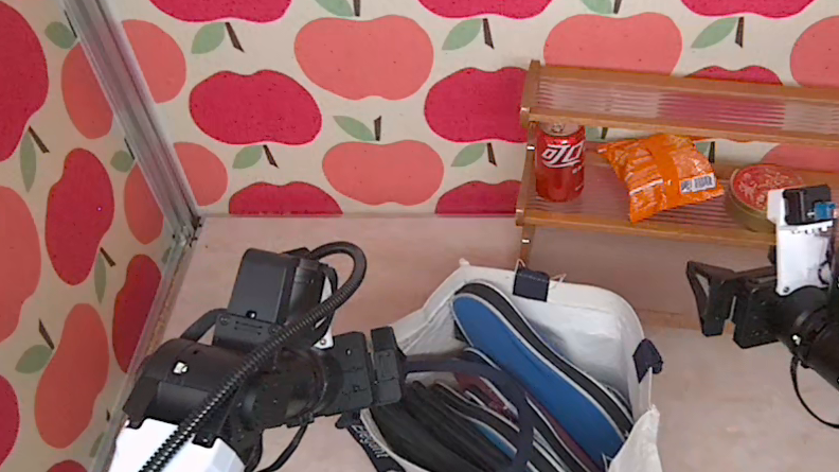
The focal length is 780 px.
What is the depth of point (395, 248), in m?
1.199
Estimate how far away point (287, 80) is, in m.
1.077
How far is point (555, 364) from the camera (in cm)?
80.2
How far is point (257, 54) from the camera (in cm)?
105.0
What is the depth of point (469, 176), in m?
1.219
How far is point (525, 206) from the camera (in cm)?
100.7
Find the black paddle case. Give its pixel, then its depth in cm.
(452, 439), 78.9 cm
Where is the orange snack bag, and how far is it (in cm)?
(660, 174), 100.6 cm
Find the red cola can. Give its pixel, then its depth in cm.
(559, 145), 96.0 cm
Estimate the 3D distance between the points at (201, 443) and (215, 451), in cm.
0.9
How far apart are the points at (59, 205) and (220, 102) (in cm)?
27.2
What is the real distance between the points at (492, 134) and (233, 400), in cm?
76.8
